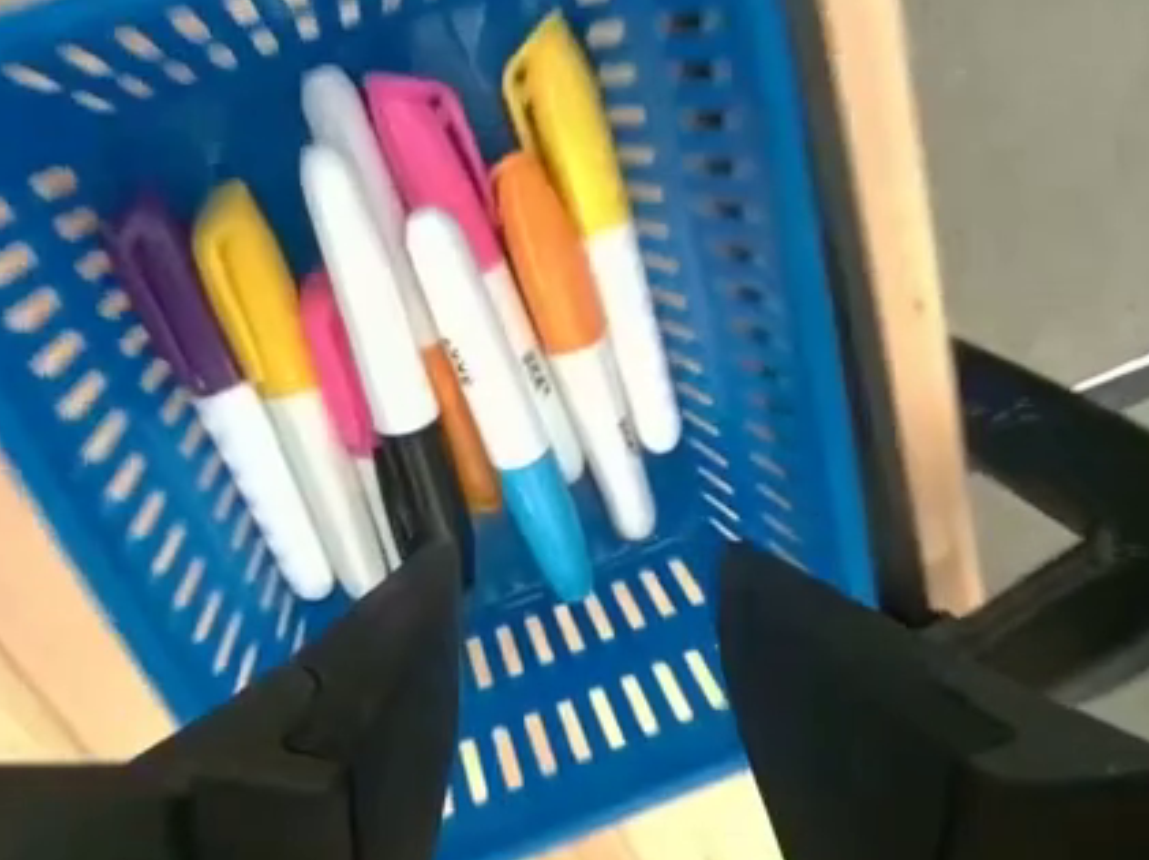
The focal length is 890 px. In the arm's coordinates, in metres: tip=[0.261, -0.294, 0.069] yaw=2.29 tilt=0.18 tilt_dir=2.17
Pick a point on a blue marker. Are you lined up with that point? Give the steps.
Blue marker: pixel (492, 383)
Going straight down, the gripper lands at: (501, 397)
Gap right in the image ≈ -0.002 m
Gap up in the image ≈ 0.003 m
Image right, in the arm's axes = (cos(yaw), sin(yaw)) = (cos(2.29), sin(2.29)) = (-0.659, 0.752)
Image up, in the arm's axes = (-sin(yaw), cos(yaw)) = (-0.752, -0.659)
Move = gap right * image right + gap up * image up = -0.002 * (-0.659, 0.752) + 0.003 * (-0.752, -0.659) = (-0.001, -0.003) m
Target = tip + move = (0.261, -0.294) + (-0.001, -0.003) = (0.260, -0.297) m
Distance to move = sqrt((-0.001)^2 + (-0.003)^2) = 0.003 m
Lined up (within 0.02 m)? 0.003 < 0.02, so yes
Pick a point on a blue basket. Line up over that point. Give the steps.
Blue basket: pixel (110, 91)
Going straight down, the gripper lands at: (501, 397)
Gap right in the image ≈ -0.060 m
Gap up in the image ≈ 0.054 m
Image right, in the arm's axes = (cos(yaw), sin(yaw)) = (cos(2.29), sin(2.29)) = (-0.659, 0.752)
Image up, in the arm's axes = (-sin(yaw), cos(yaw)) = (-0.752, -0.659)
Move = gap right * image right + gap up * image up = -0.060 * (-0.659, 0.752) + 0.054 * (-0.752, -0.659) = (-0.001, -0.081) m
Target = tip + move = (0.261, -0.294) + (-0.001, -0.081) = (0.260, -0.375) m
Distance to move = sqrt((-0.001)^2 + (-0.081)^2) = 0.081 m
Already lined up (within 0.02 m)? 0.081 >= 0.02, so no
